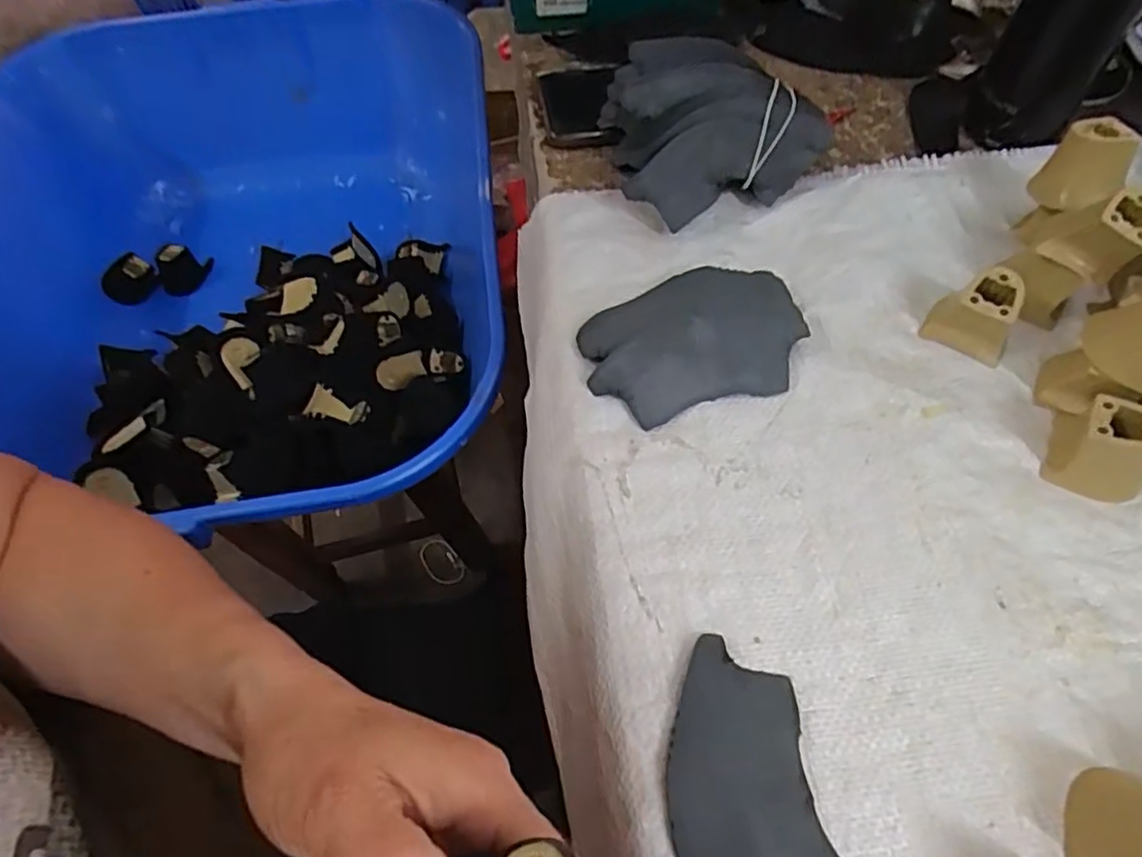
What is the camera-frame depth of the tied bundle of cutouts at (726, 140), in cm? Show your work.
Edge pixels: (615, 72), (784, 193)
Physical size across the view: about 13.4 cm
Size in the image = sqrt((784 - 615)^2 + (193 - 72)^2) = 208 px
Focal length: about 670 px
Depth = focal length * physical size / size in the image = 670 * 13.4 / 208 = 43.2 cm
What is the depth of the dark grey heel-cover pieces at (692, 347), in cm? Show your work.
Edge pixels: (588, 384), (807, 324)
Physical size across the view: about 12.8 cm
Size in the image = sqrt((807 - 588)^2 + (384 - 324)^2) = 227 px
Depth = focal length * physical size / size in the image = 670 * 12.8 / 227 = 37.8 cm
